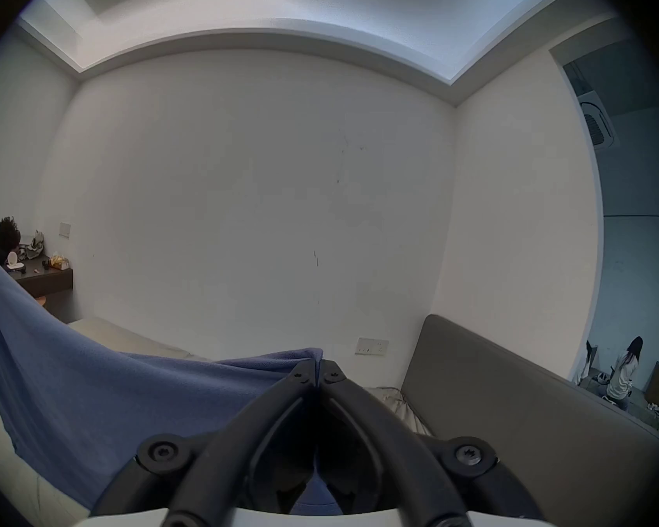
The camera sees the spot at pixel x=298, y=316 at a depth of 103.5 centimeters.
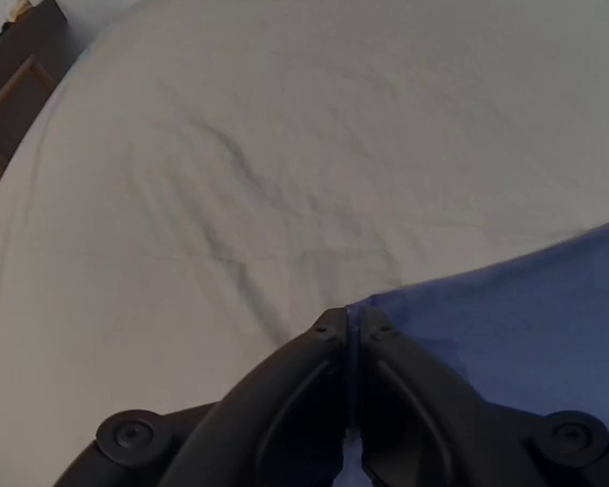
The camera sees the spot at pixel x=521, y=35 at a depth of 17.3 centimeters.
